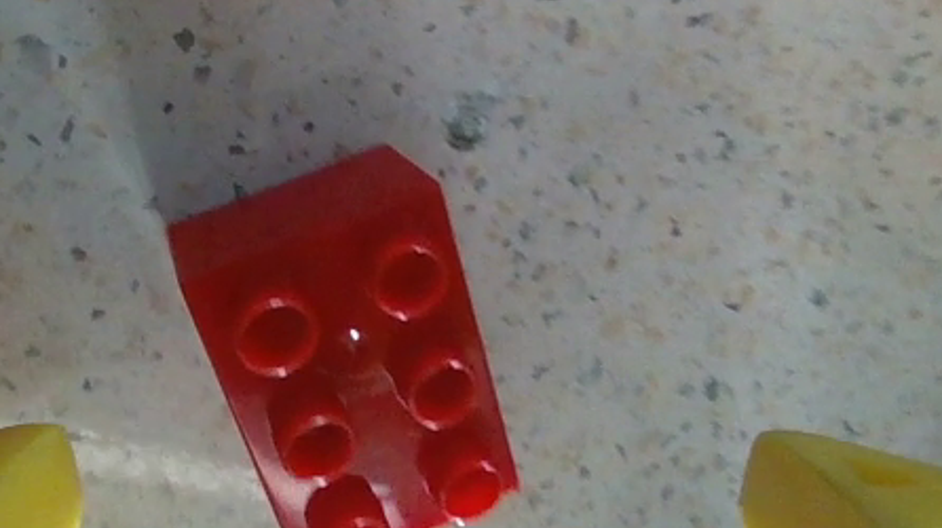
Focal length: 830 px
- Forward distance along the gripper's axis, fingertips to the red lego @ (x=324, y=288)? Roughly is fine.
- 1 cm
